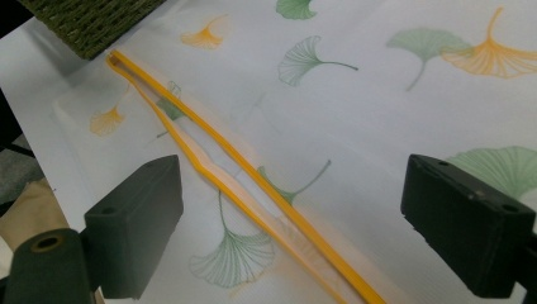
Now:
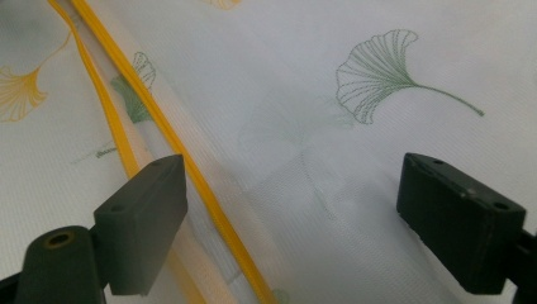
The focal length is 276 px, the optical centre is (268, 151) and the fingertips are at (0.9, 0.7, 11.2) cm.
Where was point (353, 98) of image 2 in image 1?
[288, 76]
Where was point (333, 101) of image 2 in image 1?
[277, 81]
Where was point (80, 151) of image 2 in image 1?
[148, 138]
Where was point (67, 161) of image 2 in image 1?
[141, 147]
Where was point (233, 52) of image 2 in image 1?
[221, 69]
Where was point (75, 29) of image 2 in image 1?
[132, 80]
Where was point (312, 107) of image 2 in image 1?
[266, 86]
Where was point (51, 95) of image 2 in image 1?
[127, 115]
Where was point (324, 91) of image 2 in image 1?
[272, 77]
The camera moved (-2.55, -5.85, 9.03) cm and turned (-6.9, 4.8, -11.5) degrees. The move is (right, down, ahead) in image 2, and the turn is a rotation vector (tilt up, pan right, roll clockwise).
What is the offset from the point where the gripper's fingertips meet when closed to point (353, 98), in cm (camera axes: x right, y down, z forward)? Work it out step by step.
Same point in image 1: (288, 76)
Lens distortion: small
Without the rotation = (288, 76) rotated by (6.9, -4.8, 11.5) degrees = (284, 43)
Parallax in x = 284 - 353 = -69 px
Pixels from centre = 284 - 268 = 16 px
Depth = (focal length * move right - pixels from centre * move ahead) / parallax = (276 * (-2.55) - 16 * 9.03) / (-69) = (-703.8 - 144.48) / (-69) = -848.28 / (-69) = 12.3 cm
Right of the camera = (x - centre x) * depth / focal length = (353 - 268) * 12.3 / 276 = 3.8 cm
Down from the camera = (y - centre y) * depth / focal length = (98 - 151) * 12.3 / 276 = -2.4 cm
Offset = (right, down, depth) - fingertips = (3.8, -2.4, 12.3) - (0.9, 0.7, 11.2) = (2.9, -3.1, 1.1) cm
Between the fingers? no
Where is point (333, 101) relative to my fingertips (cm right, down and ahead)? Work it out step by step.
Same point in image 1: (277, 81)
Lens distortion: small
Without the rotation = (277, 81) rotated by (6.9, -4.8, 11.5) degrees = (272, 46)
Parallax in x = 272 - 333 = -61 px
Pixels from centre = 272 - 268 = 4 px
Depth = (focal length * move right - pixels from centre * move ahead) / parallax = (276 * (-2.55) - 4 * 9.03) / (-61) = (-703.8 - 36.12) / (-61) = -739.92 / (-61) = 12.1 cm
Right of the camera = (x - centre x) * depth / focal length = (333 - 268) * 12.1 / 276 = 2.8 cm
Down from the camera = (y - centre y) * depth / focal length = (101 - 151) * 12.1 / 276 = -2.2 cm
Offset = (right, down, depth) - fingertips = (2.8, -2.2, 12.1) - (0.9, 0.7, 11.2) = (1.9, -2.9, 0.9) cm
Between the fingers? no
